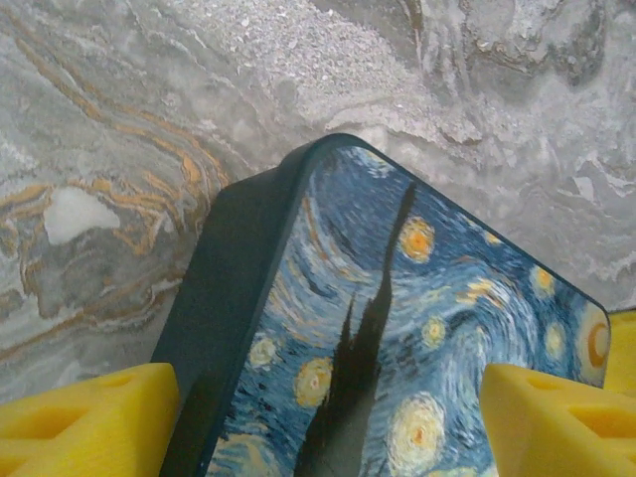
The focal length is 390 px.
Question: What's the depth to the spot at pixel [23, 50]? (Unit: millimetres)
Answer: 122

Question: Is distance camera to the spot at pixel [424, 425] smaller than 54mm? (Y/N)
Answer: N

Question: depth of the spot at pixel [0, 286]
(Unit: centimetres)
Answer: 11.8

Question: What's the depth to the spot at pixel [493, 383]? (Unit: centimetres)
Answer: 8.7

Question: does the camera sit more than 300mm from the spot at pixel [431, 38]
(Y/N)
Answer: N

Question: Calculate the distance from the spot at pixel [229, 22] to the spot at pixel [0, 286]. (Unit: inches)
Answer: 5.0

